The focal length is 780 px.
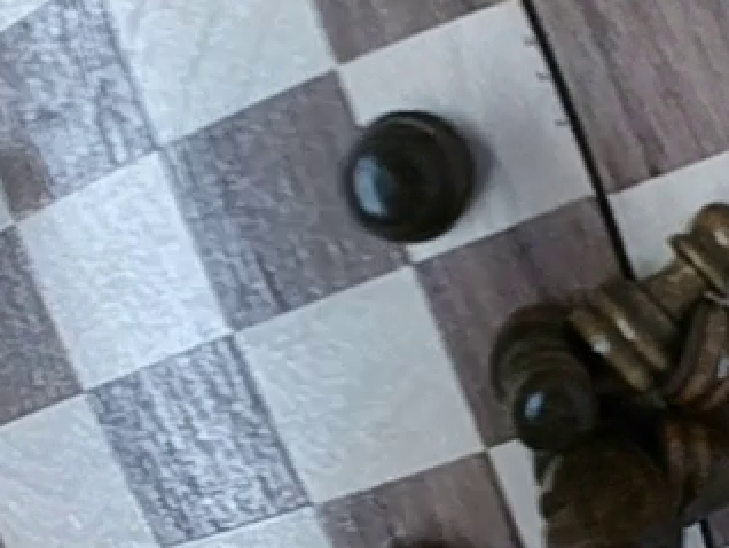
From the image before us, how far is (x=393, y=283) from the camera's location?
11.4 centimetres

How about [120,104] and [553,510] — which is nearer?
[553,510]

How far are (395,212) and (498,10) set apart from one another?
0.05 m

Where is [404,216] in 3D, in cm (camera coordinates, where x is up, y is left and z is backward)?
(0.5, -0.4, -7.2)

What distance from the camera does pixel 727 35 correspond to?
0.10 m

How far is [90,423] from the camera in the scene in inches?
4.91

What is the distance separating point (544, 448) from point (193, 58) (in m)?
0.07

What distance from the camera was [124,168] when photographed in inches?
4.60

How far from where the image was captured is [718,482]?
0.315 feet

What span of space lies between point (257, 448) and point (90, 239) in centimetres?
4.3

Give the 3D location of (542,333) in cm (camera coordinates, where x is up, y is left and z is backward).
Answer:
(-0.8, -2.4, -10.1)

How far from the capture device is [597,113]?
0.346ft

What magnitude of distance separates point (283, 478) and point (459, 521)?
29mm

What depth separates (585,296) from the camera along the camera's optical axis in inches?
4.32

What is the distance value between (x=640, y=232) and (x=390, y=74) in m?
0.04

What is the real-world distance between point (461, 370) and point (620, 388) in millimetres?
25

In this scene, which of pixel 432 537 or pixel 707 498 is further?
pixel 432 537

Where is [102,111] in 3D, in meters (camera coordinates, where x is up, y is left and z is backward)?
(0.026, 0.041, -0.116)

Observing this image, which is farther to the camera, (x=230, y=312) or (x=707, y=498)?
(x=230, y=312)

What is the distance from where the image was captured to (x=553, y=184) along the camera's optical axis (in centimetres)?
10.8

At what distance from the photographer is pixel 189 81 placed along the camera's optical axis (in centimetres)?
11.3
